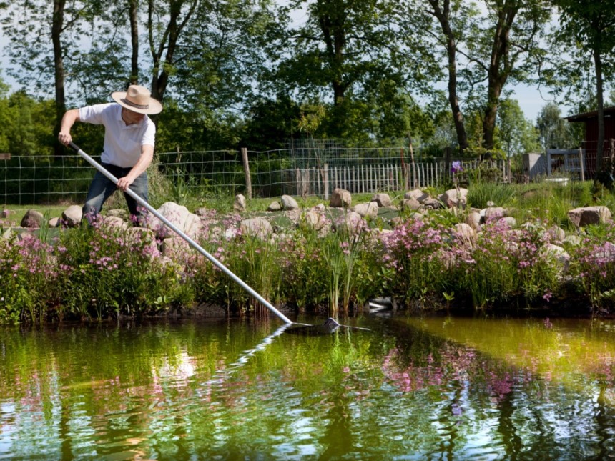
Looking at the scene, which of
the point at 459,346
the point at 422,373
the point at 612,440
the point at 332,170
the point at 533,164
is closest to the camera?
the point at 612,440

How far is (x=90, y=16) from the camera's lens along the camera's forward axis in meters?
25.4

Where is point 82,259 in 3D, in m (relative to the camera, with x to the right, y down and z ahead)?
(-1.99, 0.25, 7.16)

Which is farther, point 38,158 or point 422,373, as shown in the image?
point 38,158

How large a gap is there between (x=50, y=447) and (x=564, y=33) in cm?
2045

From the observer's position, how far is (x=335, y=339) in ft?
19.8

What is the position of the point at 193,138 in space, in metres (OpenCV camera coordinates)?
(-3.82, -3.09, 27.08)

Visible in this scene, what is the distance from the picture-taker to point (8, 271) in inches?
276

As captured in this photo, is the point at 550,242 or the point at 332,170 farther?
the point at 332,170

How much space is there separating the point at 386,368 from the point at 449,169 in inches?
611

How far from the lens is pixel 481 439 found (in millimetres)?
3445

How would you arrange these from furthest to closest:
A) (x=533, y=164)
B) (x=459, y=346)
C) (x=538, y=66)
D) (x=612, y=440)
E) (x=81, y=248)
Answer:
(x=538, y=66)
(x=533, y=164)
(x=81, y=248)
(x=459, y=346)
(x=612, y=440)

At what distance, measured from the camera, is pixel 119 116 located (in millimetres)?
7246

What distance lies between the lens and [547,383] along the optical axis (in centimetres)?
449

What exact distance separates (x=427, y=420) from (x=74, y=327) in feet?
13.0

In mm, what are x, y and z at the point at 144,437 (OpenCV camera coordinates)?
(-711, 903, 3529)

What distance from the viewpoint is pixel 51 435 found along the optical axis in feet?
11.7

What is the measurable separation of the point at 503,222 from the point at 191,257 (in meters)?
3.03

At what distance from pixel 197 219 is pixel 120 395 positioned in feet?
15.4

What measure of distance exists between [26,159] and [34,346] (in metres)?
20.5

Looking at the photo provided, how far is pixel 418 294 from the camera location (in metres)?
7.65

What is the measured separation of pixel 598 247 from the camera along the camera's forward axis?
24.3 ft
